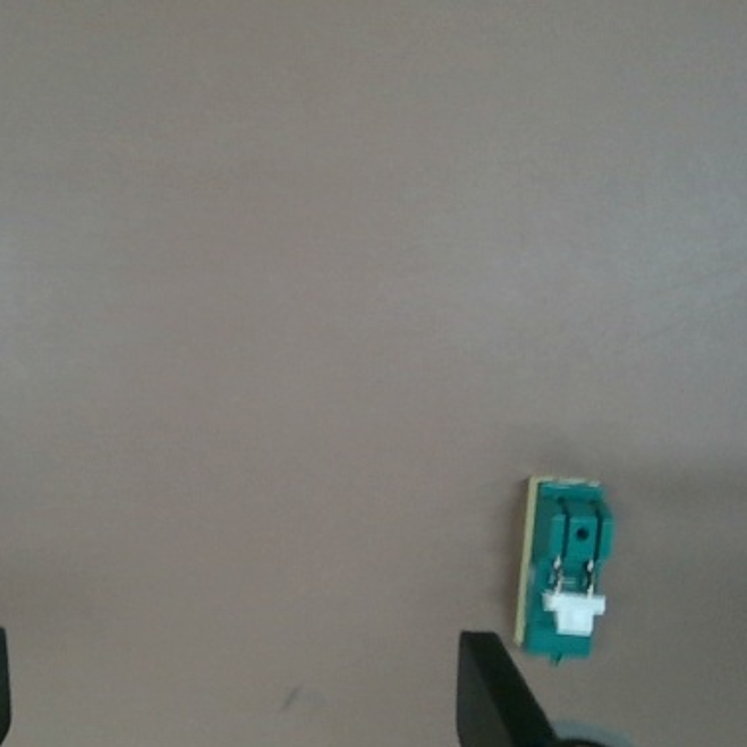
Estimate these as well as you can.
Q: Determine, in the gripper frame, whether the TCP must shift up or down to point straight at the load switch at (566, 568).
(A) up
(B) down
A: (B)
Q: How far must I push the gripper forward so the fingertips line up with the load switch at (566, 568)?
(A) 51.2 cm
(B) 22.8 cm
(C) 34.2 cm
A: (C)
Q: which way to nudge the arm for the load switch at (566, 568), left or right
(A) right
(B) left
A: (A)
